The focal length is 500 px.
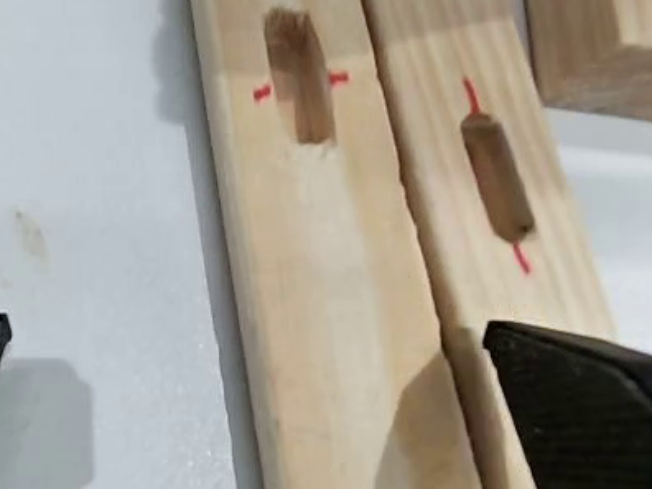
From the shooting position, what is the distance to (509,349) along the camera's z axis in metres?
0.091

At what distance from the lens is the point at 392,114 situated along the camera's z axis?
0.127m

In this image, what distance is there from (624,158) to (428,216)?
0.086 metres

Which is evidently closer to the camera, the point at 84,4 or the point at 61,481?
the point at 61,481

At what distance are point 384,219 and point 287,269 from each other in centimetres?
2.5

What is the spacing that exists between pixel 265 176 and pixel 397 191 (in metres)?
0.030

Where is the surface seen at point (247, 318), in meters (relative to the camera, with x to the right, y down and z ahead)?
(-0.016, 0.015, 0.102)

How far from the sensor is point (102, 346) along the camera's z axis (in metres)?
0.106

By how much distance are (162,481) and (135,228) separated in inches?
2.37

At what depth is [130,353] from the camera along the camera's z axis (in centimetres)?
10.7

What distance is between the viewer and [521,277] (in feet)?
0.387

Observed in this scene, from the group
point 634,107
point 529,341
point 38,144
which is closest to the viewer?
point 529,341

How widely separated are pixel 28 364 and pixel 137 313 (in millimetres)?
27

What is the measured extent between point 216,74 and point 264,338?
0.200ft

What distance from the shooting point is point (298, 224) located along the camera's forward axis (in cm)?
10.7

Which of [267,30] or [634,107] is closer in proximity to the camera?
[267,30]

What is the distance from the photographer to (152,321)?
111 mm

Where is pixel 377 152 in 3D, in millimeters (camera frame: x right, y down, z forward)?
(11, -20, 120)

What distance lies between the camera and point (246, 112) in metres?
0.114

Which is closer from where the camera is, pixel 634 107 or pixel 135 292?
pixel 135 292

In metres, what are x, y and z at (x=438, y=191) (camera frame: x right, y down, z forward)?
(0.025, -0.011, 0.120)

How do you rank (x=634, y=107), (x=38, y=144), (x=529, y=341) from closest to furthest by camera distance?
(x=529, y=341)
(x=38, y=144)
(x=634, y=107)

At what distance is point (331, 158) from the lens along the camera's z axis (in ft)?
0.379
